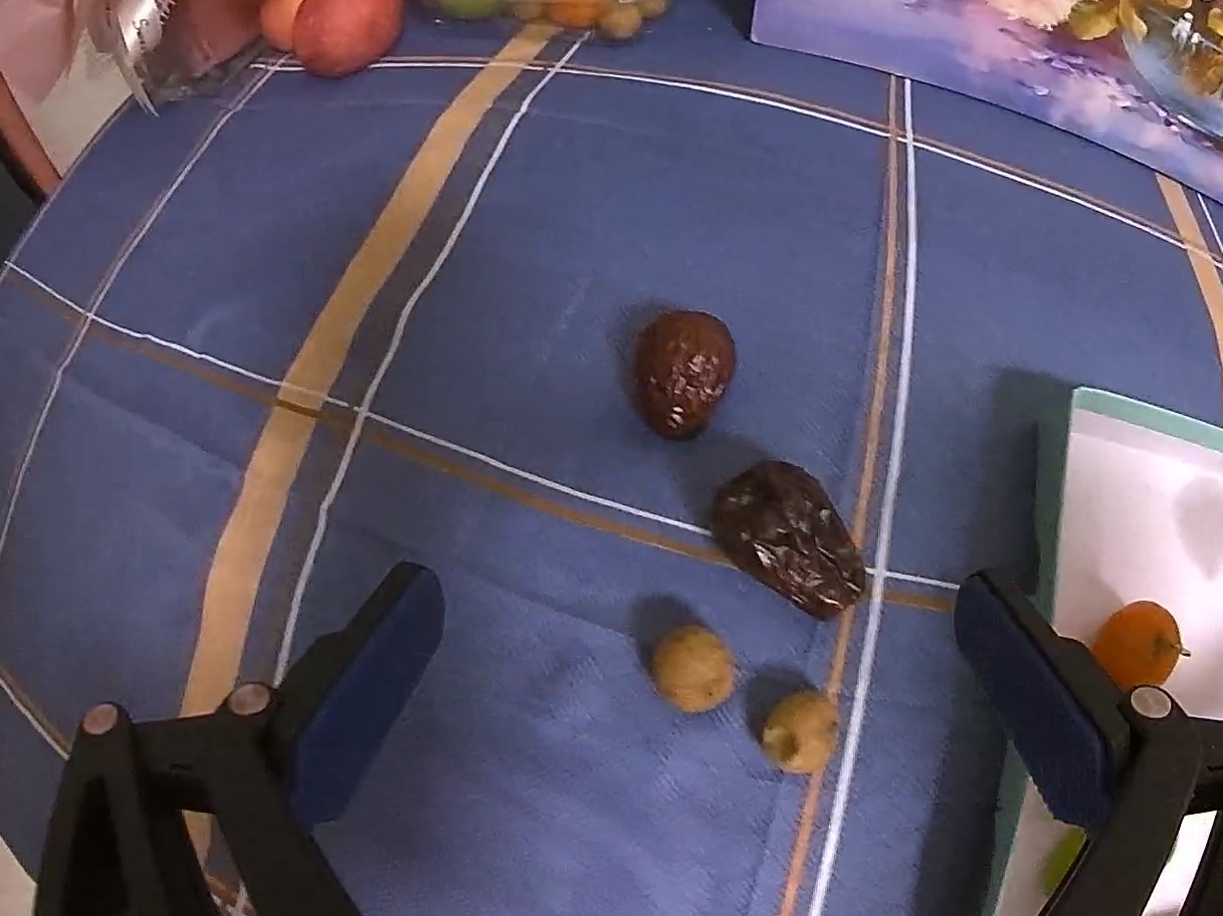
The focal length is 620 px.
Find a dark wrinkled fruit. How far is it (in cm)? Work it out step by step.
Pixel: (775, 520)
Edges: (748, 572), (837, 509)
Apparent size = √((837 - 748)² + (572 - 509)²) = 109 px
Real size ≈ 3.4 cm
Depth = focal length × real size / apparent size = 620 × 3.4 / 109 = 19.3 cm
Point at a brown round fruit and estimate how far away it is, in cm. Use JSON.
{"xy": [691, 665], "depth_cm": 16.5}
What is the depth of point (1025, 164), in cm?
29.9
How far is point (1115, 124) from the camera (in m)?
0.305
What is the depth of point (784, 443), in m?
0.220
